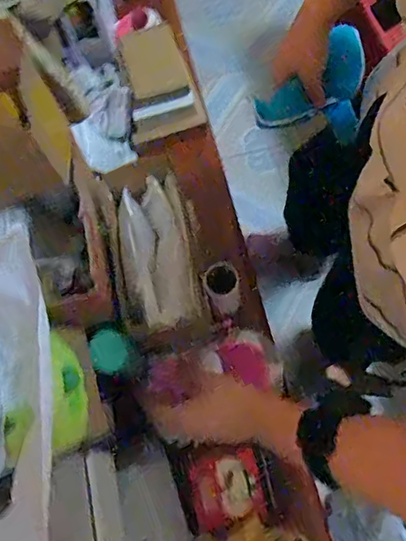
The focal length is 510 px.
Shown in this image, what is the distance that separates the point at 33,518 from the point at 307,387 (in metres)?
0.409

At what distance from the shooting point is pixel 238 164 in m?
0.874

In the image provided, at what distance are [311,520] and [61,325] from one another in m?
0.365

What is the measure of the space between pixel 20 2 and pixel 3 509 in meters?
0.626

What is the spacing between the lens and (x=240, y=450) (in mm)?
682

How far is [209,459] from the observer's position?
670 mm

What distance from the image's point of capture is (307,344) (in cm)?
73.6

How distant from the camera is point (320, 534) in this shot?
0.634 m

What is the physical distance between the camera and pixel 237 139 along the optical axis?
83.4 cm

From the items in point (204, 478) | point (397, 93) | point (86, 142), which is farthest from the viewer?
point (86, 142)

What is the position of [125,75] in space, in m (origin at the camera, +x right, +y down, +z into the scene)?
(-0.126, -0.321, 0.792)

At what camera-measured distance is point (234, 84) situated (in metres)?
0.810

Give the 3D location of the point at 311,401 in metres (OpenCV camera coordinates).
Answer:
(0.142, 0.163, 0.705)

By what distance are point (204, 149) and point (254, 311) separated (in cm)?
28.5

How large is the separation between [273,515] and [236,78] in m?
0.616

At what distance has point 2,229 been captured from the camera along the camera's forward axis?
49.1cm

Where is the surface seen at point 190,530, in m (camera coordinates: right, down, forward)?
(-0.014, 0.278, 0.622)

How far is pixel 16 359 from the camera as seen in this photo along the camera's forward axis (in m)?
0.417

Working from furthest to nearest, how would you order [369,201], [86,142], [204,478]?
[86,142] > [204,478] > [369,201]

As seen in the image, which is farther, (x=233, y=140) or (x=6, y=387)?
(x=233, y=140)

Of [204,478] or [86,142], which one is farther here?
[86,142]

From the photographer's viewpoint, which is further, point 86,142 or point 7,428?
point 86,142

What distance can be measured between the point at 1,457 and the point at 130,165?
502mm
